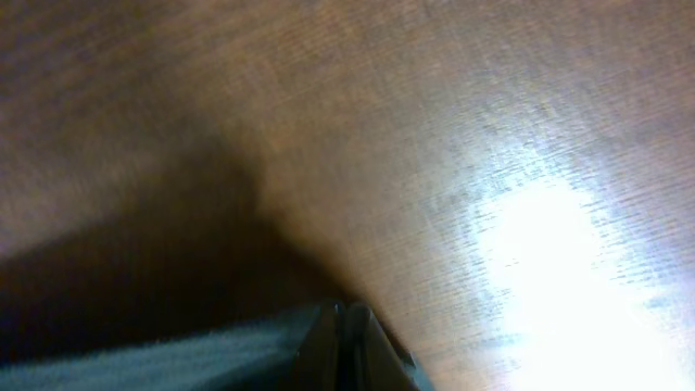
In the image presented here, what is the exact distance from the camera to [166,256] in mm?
138

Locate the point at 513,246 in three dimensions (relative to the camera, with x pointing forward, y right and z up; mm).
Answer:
(143, 69, -21)

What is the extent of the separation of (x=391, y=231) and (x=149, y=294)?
0.104 meters

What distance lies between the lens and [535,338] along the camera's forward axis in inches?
6.49

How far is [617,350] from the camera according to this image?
170 mm

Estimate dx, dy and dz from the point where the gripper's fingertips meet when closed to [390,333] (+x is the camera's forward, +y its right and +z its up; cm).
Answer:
(6.5, 2.1, -2.9)

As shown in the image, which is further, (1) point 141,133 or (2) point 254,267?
(2) point 254,267

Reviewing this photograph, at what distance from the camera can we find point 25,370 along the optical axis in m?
0.158

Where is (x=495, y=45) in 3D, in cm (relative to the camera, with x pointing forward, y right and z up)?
(11.1, 4.8, 4.7)

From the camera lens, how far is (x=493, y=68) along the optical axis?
4.51 inches

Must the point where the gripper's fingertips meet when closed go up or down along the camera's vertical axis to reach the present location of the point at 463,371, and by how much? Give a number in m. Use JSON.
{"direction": "down", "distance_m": 0.052}

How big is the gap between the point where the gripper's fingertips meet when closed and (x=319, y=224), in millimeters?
48

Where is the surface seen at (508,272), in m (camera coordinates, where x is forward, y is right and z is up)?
(0.148, 0.069, -0.033)

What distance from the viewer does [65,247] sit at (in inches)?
5.32

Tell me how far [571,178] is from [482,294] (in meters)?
0.060

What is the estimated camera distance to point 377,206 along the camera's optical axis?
0.437 ft

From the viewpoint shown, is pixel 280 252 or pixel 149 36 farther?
pixel 280 252

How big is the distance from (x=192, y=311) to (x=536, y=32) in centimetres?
16.6

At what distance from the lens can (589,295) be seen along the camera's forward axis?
6.12 inches

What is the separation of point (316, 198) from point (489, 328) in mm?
102

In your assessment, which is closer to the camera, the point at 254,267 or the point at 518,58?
the point at 518,58

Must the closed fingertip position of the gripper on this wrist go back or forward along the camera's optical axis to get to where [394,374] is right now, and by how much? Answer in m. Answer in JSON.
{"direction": "back", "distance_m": 0.036}

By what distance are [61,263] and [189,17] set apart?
109 millimetres

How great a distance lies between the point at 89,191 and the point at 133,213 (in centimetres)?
1.6

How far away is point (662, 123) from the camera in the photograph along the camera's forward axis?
124mm
